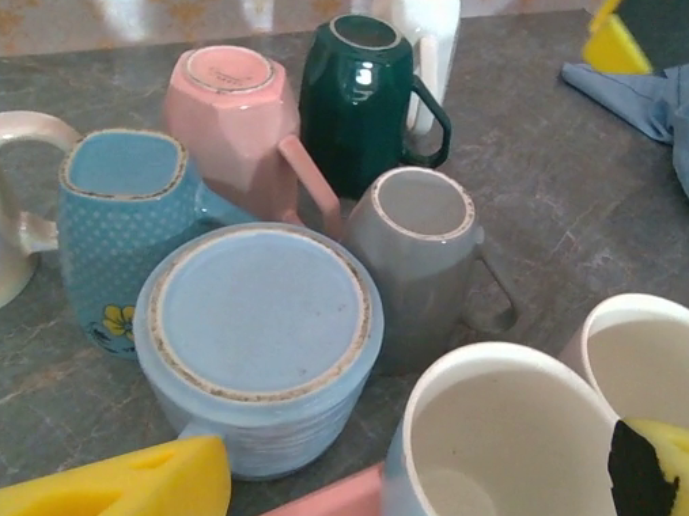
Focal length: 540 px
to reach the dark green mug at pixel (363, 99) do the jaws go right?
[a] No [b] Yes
[a]
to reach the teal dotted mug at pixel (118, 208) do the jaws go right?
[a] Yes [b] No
[b]
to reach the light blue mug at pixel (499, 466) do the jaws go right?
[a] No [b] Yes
[b]
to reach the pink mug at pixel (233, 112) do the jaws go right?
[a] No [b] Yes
[a]
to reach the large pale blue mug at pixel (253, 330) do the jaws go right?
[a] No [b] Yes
[a]
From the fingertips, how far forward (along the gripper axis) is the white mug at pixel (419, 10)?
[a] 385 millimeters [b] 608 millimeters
[a]
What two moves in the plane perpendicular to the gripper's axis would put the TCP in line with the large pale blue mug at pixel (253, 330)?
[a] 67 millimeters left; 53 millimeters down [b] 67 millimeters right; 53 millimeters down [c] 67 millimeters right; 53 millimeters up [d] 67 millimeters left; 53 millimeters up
[a]
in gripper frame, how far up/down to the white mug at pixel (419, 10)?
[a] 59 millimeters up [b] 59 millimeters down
[a]
